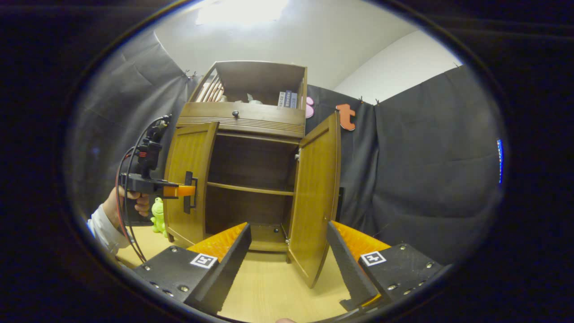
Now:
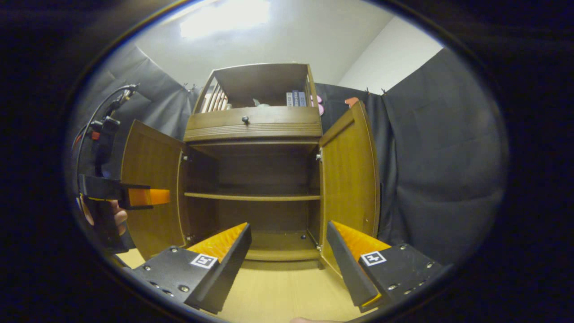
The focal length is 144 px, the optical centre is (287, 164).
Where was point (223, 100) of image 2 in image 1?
[219, 91]
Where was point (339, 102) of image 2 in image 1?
[330, 107]
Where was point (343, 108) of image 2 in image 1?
[333, 113]
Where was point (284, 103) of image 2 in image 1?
[275, 101]
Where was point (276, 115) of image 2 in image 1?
[265, 113]
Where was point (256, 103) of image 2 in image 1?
[249, 98]
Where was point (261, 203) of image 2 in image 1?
[239, 194]
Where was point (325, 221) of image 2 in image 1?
[296, 217]
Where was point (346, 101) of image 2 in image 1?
[337, 107]
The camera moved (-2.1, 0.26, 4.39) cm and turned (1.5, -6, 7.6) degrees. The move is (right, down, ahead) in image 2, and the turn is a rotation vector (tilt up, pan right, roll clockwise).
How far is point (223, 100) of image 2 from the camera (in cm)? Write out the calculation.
In image 1: (219, 91)
Lens distortion: too large to triangulate
Depth by eye: about 86.9 cm
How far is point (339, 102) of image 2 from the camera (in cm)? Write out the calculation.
In image 1: (330, 107)
Lens distortion: too large to triangulate
Depth by eye: about 100.5 cm
